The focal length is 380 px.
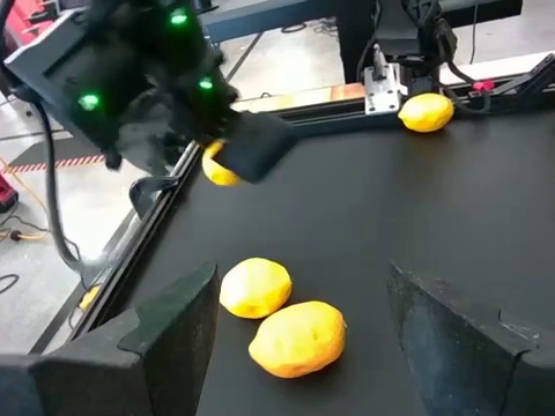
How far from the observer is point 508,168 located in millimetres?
447

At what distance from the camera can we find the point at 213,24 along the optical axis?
88.6cm

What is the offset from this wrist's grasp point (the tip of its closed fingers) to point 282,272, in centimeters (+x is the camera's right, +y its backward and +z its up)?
(-0.3, -25.1, -4.2)

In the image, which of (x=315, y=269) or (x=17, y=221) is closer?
(x=315, y=269)

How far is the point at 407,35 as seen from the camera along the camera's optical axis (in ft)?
1.58

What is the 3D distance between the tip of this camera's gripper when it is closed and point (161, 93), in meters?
0.20

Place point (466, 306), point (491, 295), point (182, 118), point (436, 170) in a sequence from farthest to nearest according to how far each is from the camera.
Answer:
point (436, 170) → point (491, 295) → point (182, 118) → point (466, 306)

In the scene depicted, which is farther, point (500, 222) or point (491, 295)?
point (500, 222)

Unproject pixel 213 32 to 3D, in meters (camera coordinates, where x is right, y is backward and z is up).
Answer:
(-0.155, -0.899, 0.422)

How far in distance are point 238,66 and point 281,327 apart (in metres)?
3.61

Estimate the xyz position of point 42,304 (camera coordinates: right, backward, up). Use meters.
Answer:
(-1.119, -1.739, -0.459)

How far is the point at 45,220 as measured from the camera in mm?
2337

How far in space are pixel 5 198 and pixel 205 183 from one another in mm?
2626

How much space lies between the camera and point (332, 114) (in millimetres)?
638

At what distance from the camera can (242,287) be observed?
0.34 meters

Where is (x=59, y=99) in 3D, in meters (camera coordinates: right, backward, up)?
(-0.128, -0.215, 0.063)

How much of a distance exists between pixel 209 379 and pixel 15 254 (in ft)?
7.57

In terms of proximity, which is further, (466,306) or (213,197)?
(213,197)

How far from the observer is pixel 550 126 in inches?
19.22

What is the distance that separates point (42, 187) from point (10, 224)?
0.39 meters

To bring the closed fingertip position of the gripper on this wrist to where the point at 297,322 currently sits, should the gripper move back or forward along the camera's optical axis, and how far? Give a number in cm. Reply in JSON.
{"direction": "forward", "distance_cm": 17.9}

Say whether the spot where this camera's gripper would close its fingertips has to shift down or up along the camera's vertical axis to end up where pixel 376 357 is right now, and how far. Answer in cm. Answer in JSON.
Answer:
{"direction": "down", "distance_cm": 10.3}

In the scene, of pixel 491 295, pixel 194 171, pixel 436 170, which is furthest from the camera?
pixel 194 171

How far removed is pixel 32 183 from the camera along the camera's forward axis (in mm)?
2800

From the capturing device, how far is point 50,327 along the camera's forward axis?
1.60 meters

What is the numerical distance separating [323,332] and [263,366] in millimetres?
57

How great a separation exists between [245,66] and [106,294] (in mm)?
3488
